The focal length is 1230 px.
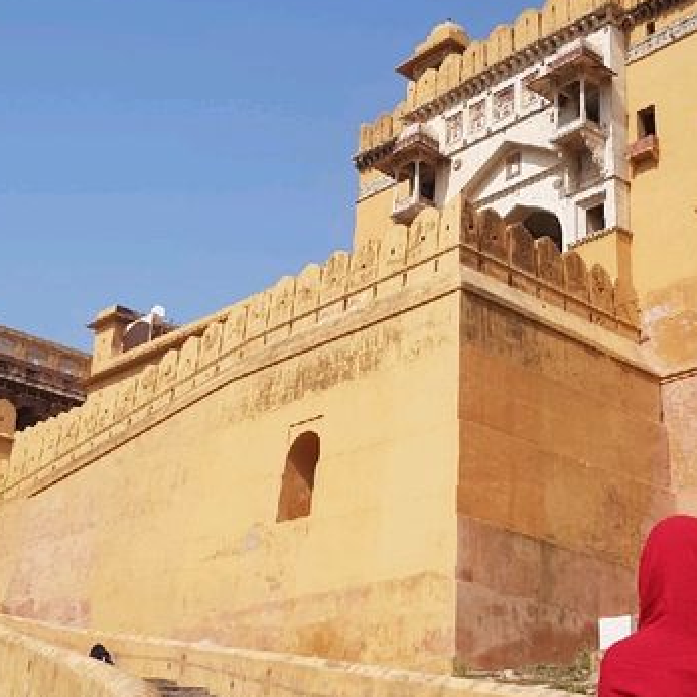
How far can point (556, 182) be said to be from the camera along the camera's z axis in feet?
70.5

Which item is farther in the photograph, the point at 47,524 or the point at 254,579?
the point at 47,524

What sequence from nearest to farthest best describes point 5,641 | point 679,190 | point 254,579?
point 5,641 < point 254,579 < point 679,190

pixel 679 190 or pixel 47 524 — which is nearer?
pixel 679 190

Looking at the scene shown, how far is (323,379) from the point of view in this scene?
16.6 m

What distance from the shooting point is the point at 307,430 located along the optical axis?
1644 centimetres

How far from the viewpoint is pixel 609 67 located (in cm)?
2108

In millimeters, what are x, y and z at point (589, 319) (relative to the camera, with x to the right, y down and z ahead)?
(3455, -420, 17556)

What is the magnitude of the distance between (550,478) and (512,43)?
11396 mm

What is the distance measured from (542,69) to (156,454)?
31.2 feet

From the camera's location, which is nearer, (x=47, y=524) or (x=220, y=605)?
(x=220, y=605)

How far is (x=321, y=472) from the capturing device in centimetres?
1577

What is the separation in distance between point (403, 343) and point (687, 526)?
42.0ft

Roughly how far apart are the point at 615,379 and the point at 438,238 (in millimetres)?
3358

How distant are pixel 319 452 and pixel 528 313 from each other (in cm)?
329

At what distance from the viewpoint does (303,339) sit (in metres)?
17.4

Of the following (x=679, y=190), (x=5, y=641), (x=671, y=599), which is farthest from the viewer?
(x=679, y=190)

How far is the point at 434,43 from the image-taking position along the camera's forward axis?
26373 mm

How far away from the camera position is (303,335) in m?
17.5

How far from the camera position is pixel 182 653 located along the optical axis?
1213 cm

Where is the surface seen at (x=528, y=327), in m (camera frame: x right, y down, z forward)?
(2.33, -0.27, 15.82)

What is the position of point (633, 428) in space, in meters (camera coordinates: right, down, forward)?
(3.98, 1.11, 17.11)

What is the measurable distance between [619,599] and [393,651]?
3.52 meters
